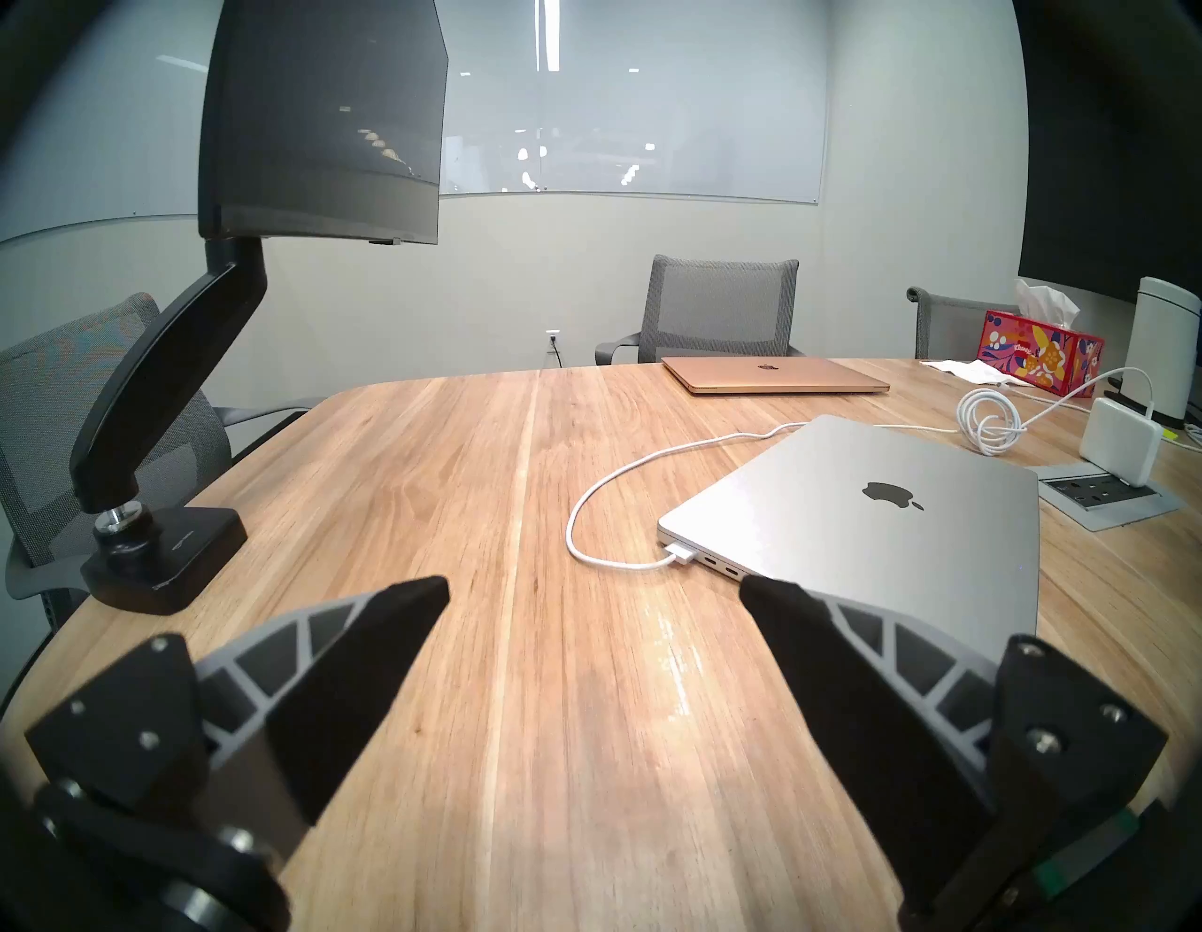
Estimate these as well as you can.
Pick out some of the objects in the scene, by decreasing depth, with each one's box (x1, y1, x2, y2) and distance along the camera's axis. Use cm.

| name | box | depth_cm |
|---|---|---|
| whiteboard | [437, 0, 827, 203] | 198.6 |
| gray mesh chair | [595, 255, 803, 365] | 141.3 |
| gray mesh chair | [906, 287, 1019, 361] | 93.5 |
| rose gold laptop | [662, 356, 890, 395] | 66.6 |
| white charging cable | [956, 366, 1154, 456] | 43.7 |
| silver laptop | [658, 416, 1039, 663] | 27.9 |

